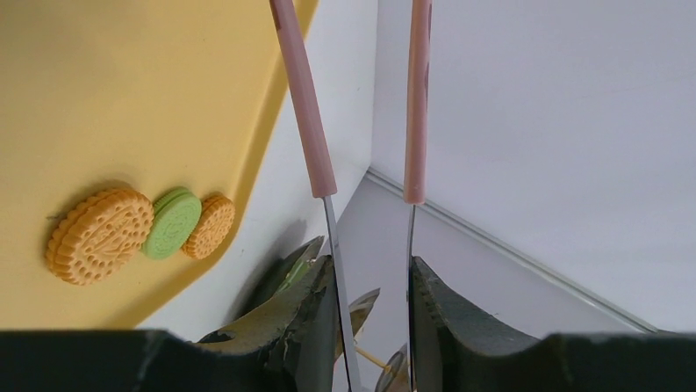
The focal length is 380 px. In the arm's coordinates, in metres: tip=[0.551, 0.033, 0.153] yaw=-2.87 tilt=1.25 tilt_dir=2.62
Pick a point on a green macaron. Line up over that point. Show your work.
Green macaron: at (176, 206)
Going straight down, the gripper lands at: (90, 125)
Error right in the picture ≈ -0.032 m, ignoring height (the point only appears right of the landing spot because of the viewpoint)
Error up in the picture ≈ -0.069 m
Picture right, in the arm's axes = (cos(yaw), sin(yaw)) = (cos(-2.87), sin(-2.87)) = (-0.963, -0.268)
Picture up, in the arm's axes = (-sin(yaw), cos(yaw)) = (0.268, -0.963)
Move = error right · picture right + error up · picture up = -0.032 · (-0.963, -0.268) + (-0.069) · (0.268, -0.963) = (0.012, 0.075) m
Goal = tip + move = (0.551, 0.033) + (0.012, 0.075) = (0.563, 0.108) m
Distance to move = √(0.012² + 0.075²) = 0.076 m
Lined up before the move (within 0.02 m)? 0.076 ≥ 0.02, so no
